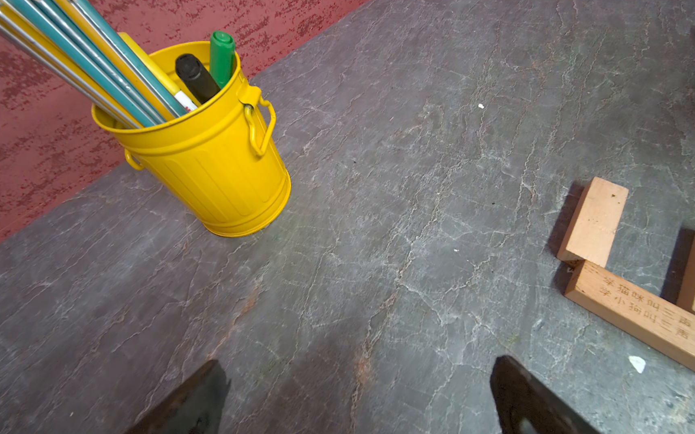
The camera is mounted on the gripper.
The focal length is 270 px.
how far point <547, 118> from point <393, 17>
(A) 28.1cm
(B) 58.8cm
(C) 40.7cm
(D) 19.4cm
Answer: (A)
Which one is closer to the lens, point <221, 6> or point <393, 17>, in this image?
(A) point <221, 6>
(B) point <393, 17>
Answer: (A)
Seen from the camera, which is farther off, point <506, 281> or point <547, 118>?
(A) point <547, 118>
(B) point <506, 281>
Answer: (A)
